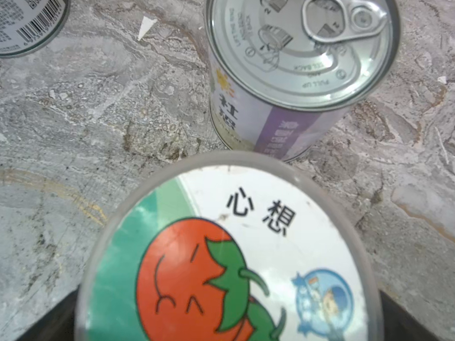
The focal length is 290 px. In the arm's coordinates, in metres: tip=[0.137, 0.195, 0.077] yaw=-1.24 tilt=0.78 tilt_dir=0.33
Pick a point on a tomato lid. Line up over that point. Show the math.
Tomato lid: at (229, 306)
Where the gripper would land: (230, 305)
Gap right in the picture ≈ 0.000 m
Gap up in the picture ≈ 0.002 m
Picture right, in the arm's axes = (cos(yaw), sin(yaw)) = (cos(-1.24), sin(-1.24)) = (0.325, -0.946)
Picture up, in the arm's axes = (-sin(yaw), cos(yaw)) = (0.946, 0.325)
Move = gap right × picture right + gap up × picture up = 0.000 × (0.325, -0.946) + 0.002 × (0.946, 0.325) = (0.002, 0.001) m
Goal = tip + move = (0.137, 0.195) + (0.002, 0.001) = (0.139, 0.196) m
Length of the move = √(0.002² + 0.001²) = 0.002 m
Lined up before moving (within 0.02 m)? 0.002 < 0.02, so yes
